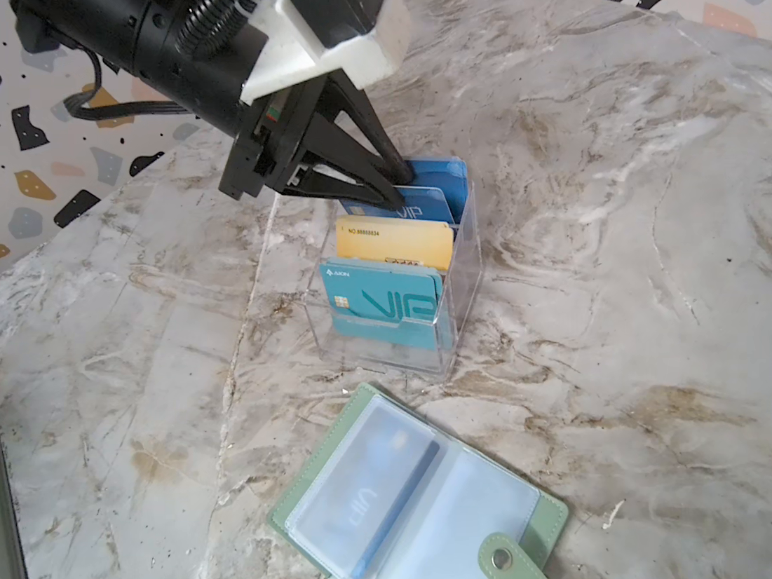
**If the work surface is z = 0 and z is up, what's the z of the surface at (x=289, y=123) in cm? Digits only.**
14.3

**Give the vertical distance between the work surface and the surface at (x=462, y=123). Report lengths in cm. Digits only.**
0.0

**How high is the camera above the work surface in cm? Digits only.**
27.7

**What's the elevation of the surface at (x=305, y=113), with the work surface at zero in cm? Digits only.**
14.4

